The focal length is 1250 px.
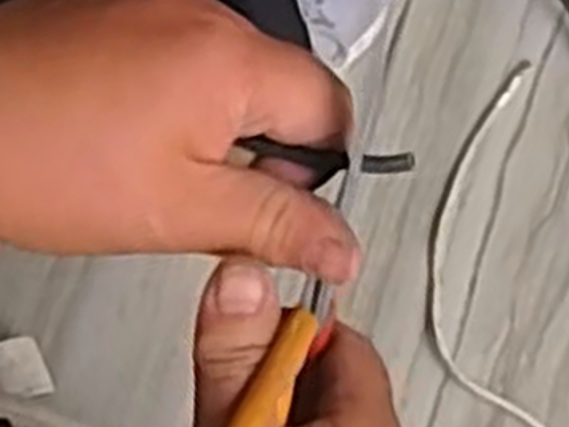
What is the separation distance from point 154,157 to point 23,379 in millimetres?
423

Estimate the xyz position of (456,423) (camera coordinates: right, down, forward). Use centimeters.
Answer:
(9.9, 12.1, 71.0)

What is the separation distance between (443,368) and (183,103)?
43.1 centimetres

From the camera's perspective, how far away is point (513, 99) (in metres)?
0.744

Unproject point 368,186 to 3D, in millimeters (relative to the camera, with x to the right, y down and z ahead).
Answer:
(51, -17, 757)

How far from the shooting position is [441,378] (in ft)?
2.350

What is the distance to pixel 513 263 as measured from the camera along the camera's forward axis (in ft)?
2.372

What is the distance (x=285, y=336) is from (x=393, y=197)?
1.382 ft

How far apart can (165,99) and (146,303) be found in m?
0.439

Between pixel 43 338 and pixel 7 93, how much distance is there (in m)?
0.452

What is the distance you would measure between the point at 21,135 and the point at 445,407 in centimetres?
44.4

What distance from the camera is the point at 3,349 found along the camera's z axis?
716 mm

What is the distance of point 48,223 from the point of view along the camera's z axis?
326mm

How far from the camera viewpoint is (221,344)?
332 millimetres

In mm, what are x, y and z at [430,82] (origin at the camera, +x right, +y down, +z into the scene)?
(89, -80, 757)

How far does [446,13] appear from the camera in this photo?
764 millimetres

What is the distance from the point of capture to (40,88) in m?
0.318

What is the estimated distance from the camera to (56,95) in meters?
0.318
